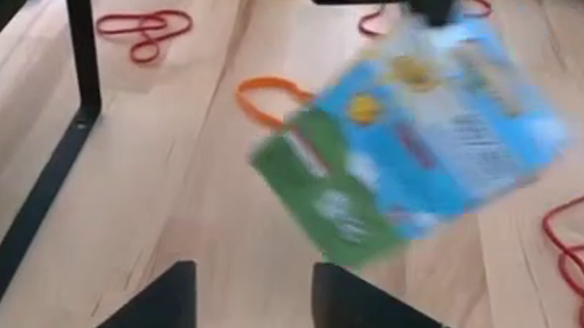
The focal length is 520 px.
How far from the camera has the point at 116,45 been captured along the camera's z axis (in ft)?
1.33

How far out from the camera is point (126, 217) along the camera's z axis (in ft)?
0.96

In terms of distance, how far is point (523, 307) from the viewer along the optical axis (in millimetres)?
301

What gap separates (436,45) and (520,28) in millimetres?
353

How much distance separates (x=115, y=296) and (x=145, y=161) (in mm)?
99

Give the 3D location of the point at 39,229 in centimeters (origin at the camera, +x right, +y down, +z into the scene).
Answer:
(-14.4, 3.7, 27.7)

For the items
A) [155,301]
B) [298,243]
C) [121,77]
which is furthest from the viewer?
[121,77]

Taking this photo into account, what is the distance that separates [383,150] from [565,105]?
28.3 centimetres

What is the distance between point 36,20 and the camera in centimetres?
41.4

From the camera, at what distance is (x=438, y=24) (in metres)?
0.20

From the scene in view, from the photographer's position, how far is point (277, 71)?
414 mm

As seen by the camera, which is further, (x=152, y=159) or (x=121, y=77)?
(x=121, y=77)

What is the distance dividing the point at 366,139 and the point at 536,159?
2.40 inches

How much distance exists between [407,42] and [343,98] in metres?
0.03

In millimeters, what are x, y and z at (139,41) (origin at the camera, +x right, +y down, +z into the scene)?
(-124, -99, 414)

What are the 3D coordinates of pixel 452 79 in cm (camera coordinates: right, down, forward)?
(5.8, -3.1, 20.5)

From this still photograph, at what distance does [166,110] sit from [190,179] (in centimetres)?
6.7

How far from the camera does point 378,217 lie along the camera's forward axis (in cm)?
22.7

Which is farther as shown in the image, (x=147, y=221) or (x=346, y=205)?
(x=147, y=221)

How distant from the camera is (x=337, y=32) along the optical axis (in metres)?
0.46

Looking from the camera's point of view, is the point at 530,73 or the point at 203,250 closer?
the point at 203,250

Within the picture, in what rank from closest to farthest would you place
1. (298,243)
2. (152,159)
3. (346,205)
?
(346,205) < (298,243) < (152,159)

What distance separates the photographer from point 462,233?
33.0cm
